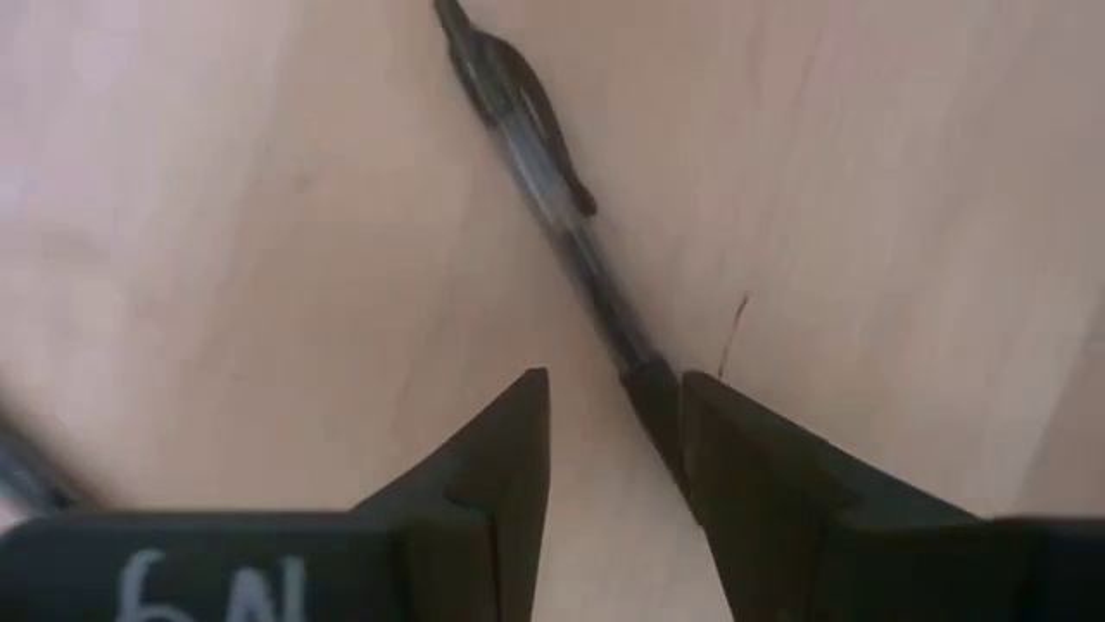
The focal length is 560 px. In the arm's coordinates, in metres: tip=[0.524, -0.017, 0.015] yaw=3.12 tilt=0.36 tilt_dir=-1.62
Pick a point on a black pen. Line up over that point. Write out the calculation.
Black pen: at (549, 165)
Going straight down, the gripper lands at: (599, 394)
Error right in the picture ≈ -0.011 m
Error up in the picture ≈ 0.051 m
Picture right, in the arm's axes = (cos(yaw), sin(yaw)) = (cos(3.12), sin(3.12)) = (-1.000, 0.022)
Picture up, in the arm's axes = (-sin(yaw), cos(yaw)) = (-0.022, -1.000)
Move = error right × picture right + error up × picture up = -0.011 × (-1.000, 0.022) + 0.051 × (-0.022, -1.000) = (0.010, -0.051) m
Goal = tip + move = (0.524, -0.017) + (0.010, -0.051) = (0.534, -0.068) m
Length of the move = √(0.010² + (-0.051)²) = 0.052 m
Already lined up (within 0.02 m)? 0.052 ≥ 0.02, so no
